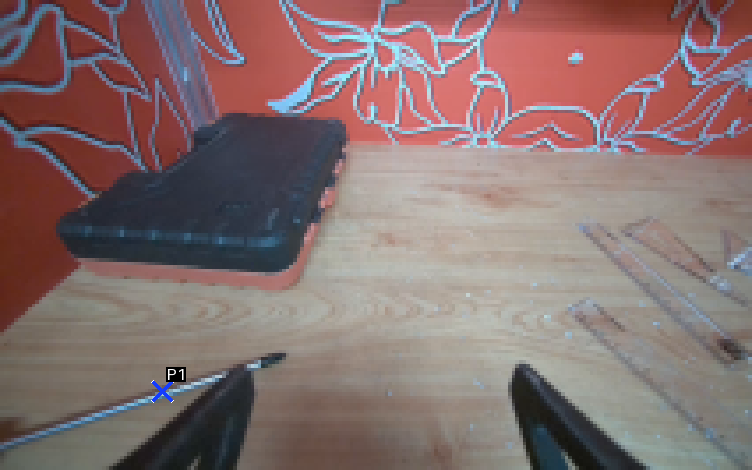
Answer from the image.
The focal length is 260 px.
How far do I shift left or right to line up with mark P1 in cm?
left by 14.0 cm
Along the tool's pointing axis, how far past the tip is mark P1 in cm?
4.4 cm
